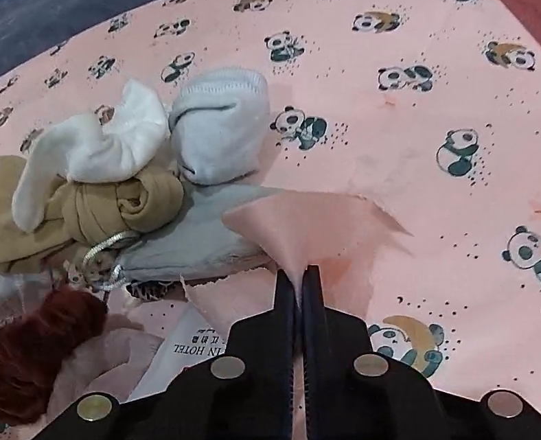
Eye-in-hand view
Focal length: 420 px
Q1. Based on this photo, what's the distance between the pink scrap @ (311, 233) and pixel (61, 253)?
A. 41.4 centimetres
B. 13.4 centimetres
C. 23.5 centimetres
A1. B.

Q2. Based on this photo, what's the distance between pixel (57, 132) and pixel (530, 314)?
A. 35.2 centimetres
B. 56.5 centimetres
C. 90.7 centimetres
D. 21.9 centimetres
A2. D.

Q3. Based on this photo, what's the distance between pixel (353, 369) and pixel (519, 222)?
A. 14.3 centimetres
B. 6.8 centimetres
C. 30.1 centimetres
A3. A.

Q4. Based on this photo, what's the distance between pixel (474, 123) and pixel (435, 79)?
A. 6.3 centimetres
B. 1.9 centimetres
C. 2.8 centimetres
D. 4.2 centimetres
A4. D.

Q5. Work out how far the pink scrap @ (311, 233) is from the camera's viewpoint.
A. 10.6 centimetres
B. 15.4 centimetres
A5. B.

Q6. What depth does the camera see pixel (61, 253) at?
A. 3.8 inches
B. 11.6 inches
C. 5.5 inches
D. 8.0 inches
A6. D.

